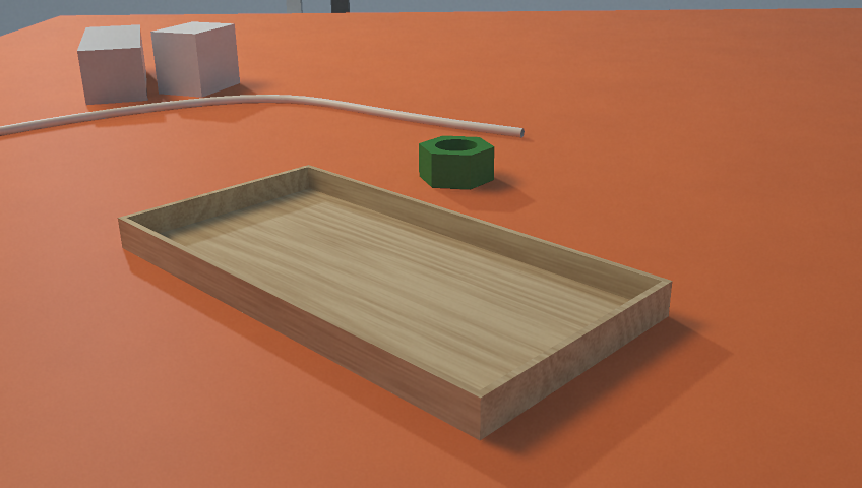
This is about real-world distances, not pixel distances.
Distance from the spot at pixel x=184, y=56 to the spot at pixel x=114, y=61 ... 0.045 m
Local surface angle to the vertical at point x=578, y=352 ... 0 degrees
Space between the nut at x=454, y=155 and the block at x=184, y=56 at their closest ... 0.234 m
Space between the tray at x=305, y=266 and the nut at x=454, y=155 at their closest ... 0.042 m
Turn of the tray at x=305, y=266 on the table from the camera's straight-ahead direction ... 46 degrees
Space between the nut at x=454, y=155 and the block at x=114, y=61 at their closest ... 0.254 m
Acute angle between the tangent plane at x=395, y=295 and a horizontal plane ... 0 degrees
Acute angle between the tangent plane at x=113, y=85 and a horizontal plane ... 90 degrees
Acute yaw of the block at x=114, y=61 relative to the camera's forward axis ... 17 degrees
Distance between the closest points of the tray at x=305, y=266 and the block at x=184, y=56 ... 0.225 m
